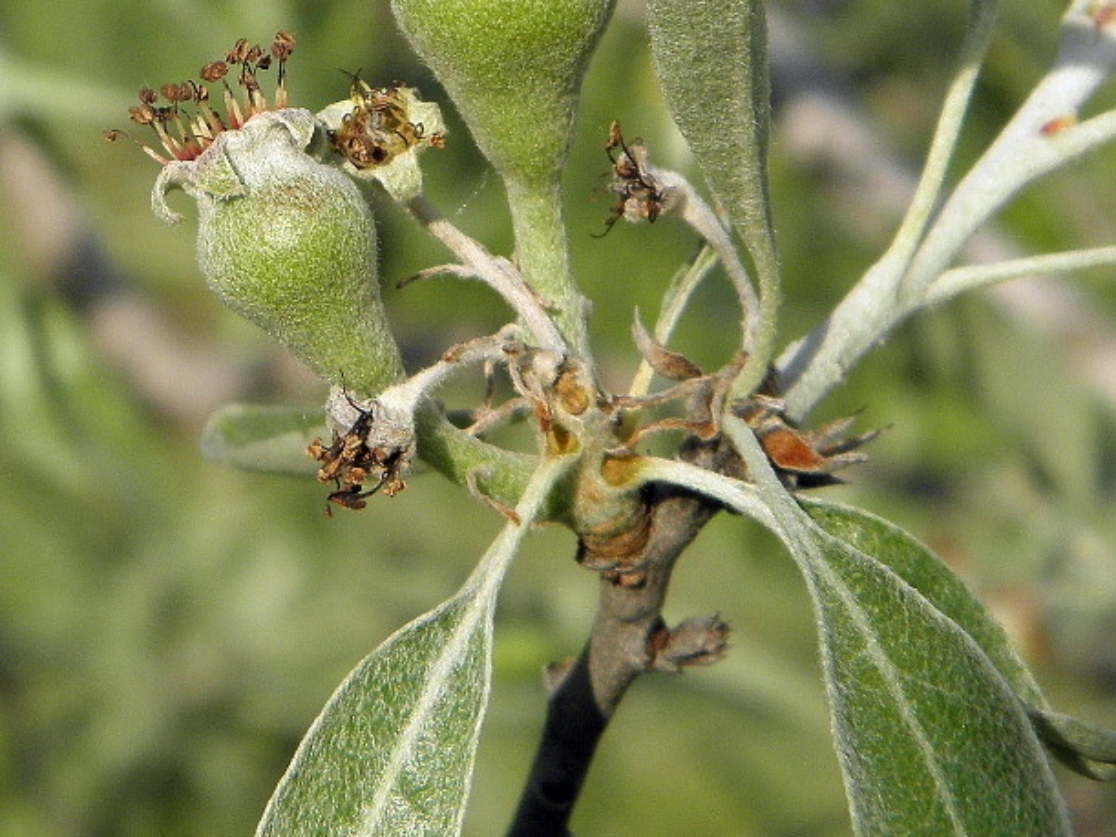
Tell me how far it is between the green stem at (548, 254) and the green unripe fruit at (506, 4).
About 19 mm apart.
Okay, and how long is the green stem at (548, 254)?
13 mm or so.
